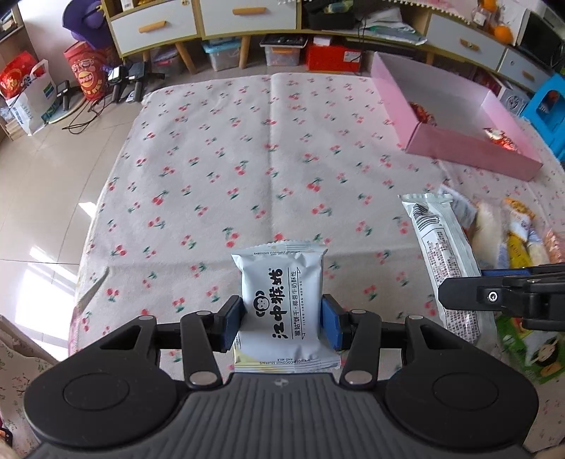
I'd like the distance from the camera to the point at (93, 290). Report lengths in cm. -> approximately 19.5 centimeters
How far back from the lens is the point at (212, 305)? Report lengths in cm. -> approximately 19.1 centimeters
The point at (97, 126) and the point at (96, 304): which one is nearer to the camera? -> the point at (96, 304)
